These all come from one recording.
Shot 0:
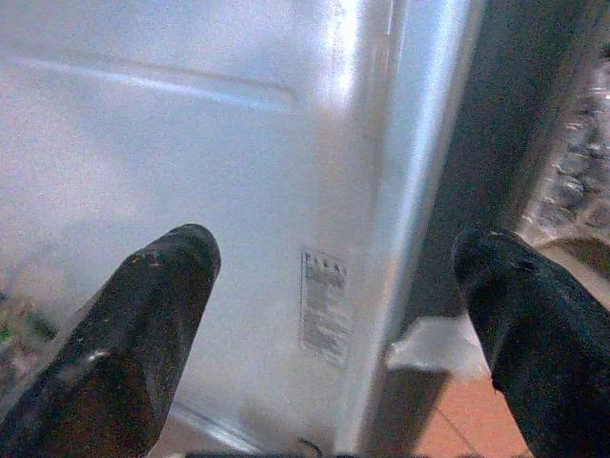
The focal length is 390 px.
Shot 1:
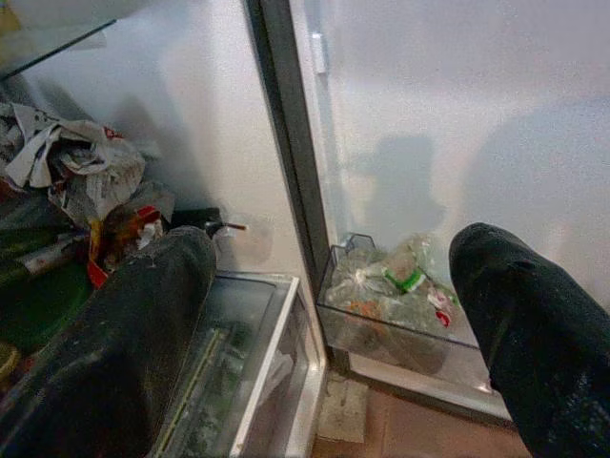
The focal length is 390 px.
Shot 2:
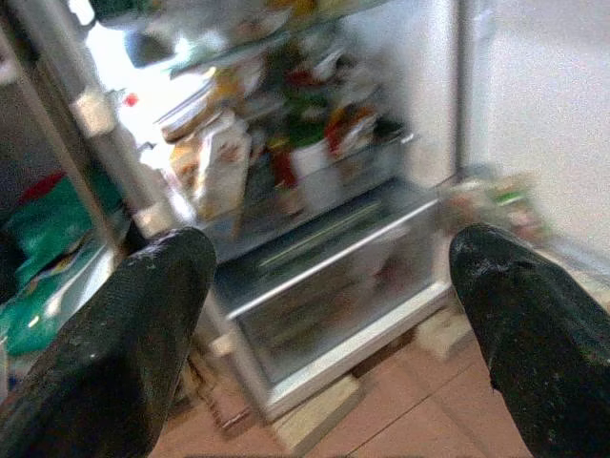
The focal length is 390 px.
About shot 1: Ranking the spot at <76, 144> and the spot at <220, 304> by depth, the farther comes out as the spot at <220, 304>.
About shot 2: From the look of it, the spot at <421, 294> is 970 millimeters from the camera.
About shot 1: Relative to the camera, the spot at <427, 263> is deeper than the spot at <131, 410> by 404 millimeters.
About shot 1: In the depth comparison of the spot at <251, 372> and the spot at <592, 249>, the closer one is the spot at <592, 249>.
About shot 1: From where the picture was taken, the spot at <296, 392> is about 713 millimeters away.
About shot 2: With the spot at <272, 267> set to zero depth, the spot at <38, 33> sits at -403 millimeters.
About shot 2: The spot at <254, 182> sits 729 millimeters from the camera.
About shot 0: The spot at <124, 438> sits 63 millimeters from the camera.
